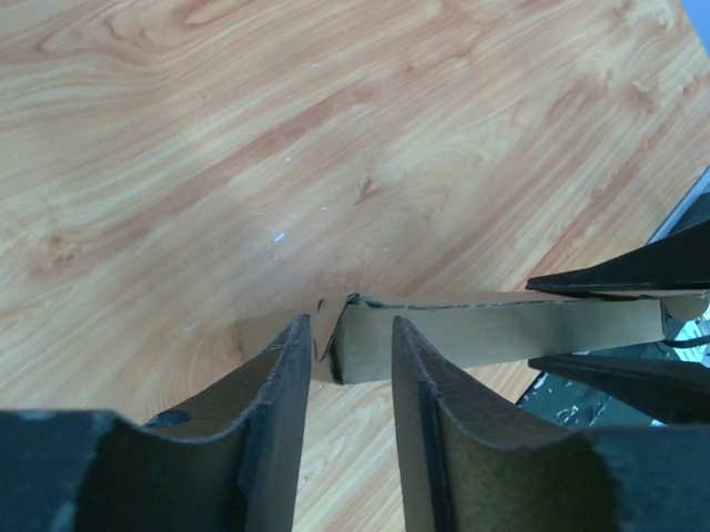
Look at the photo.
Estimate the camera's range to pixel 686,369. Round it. 18 centimetres
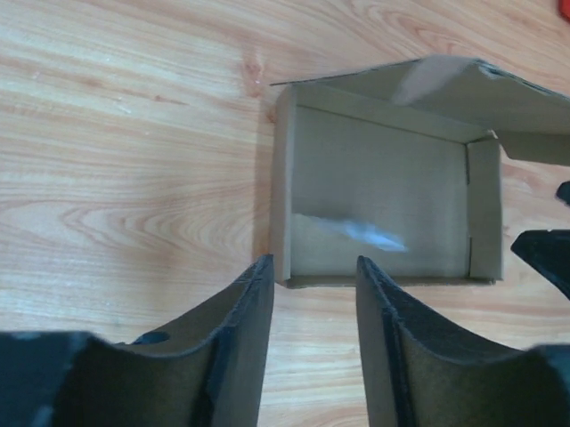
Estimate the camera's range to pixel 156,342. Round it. 7 centimetres
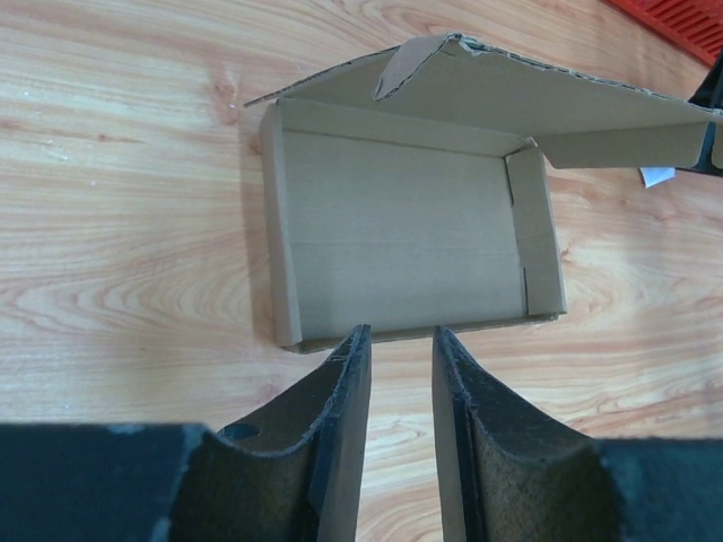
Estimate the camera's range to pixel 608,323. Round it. 41 centimetres
